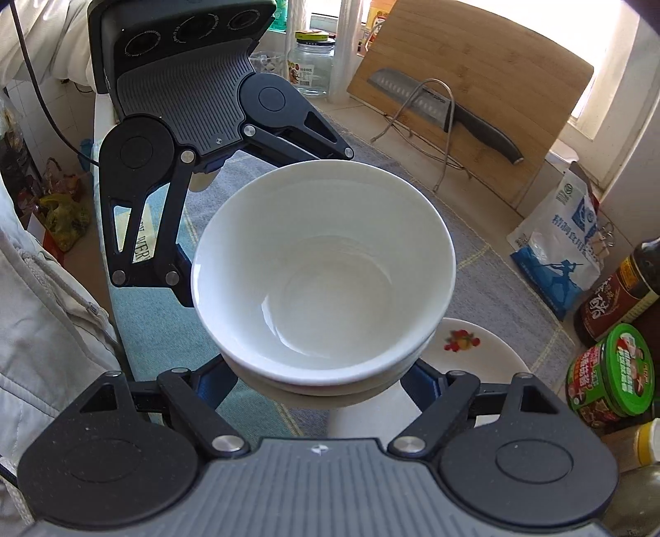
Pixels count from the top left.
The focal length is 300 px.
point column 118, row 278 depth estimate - 131 millimetres
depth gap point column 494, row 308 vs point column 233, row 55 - 155 millimetres
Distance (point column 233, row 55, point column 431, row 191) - 345 millimetres
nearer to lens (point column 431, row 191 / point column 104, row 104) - point column 431, row 191
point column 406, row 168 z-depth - 438 millimetres
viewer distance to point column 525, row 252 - 334 millimetres
